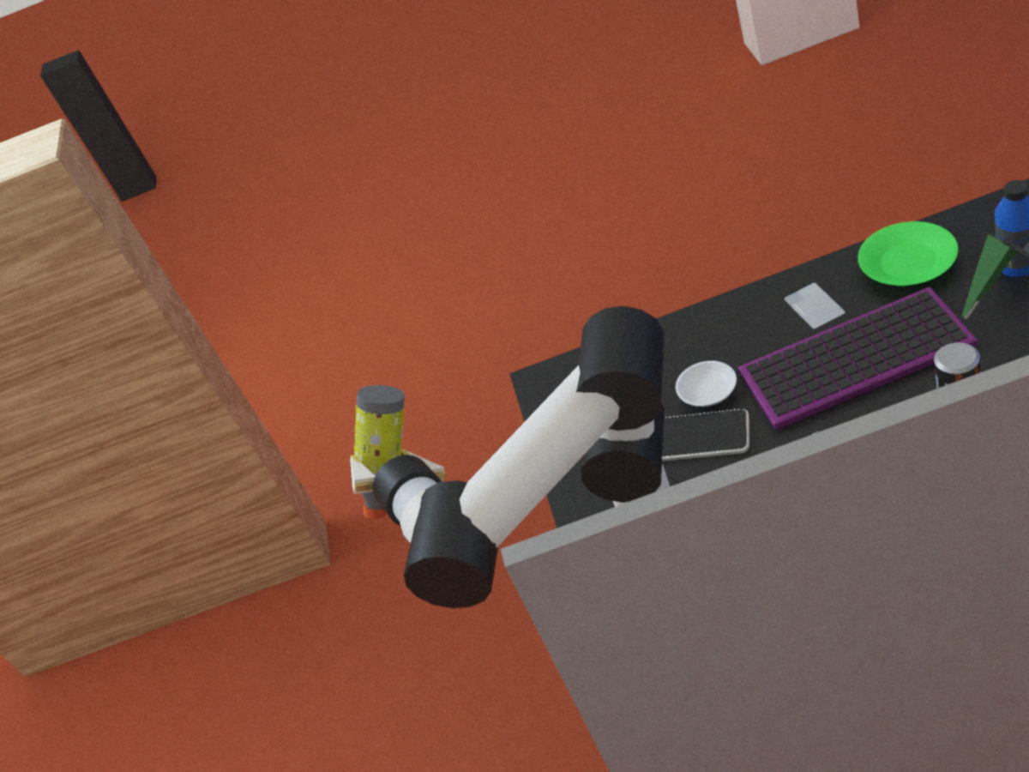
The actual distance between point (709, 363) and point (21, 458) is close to 4.3 feet.
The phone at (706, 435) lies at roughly 5.7 feet from the camera.
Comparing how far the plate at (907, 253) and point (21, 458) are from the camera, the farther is point (21, 458).
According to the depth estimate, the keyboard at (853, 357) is 5.7 feet from the camera.
